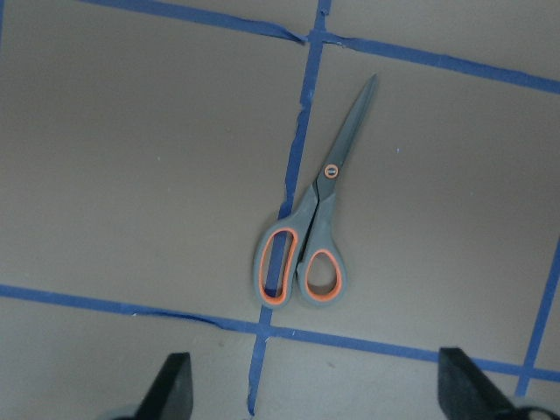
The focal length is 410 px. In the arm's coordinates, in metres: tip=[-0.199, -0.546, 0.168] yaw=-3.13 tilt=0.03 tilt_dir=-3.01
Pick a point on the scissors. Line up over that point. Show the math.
Scissors: pixel (308, 225)
Going straight down, the gripper lands at: (292, 262)
Offset right in the picture ~ 0.013 m
Offset up in the picture ~ 0.031 m
Picture right, in the arm's axes = (cos(yaw), sin(yaw)) = (cos(-3.13), sin(-3.13)) = (-1.000, -0.012)
Picture up, in the arm's axes = (-sin(yaw), cos(yaw)) = (0.012, -1.000)
Move = offset right * picture right + offset up * picture up = 0.013 * (-1.000, -0.012) + 0.031 * (0.012, -1.000) = (-0.013, -0.031) m
Goal = tip + move = (-0.199, -0.546) + (-0.013, -0.031) = (-0.212, -0.577) m
Length of the move = sqrt((-0.013)**2 + (-0.031)**2) = 0.034 m
Lined up already (within 0.02 m)? 0.034 >= 0.02, so no
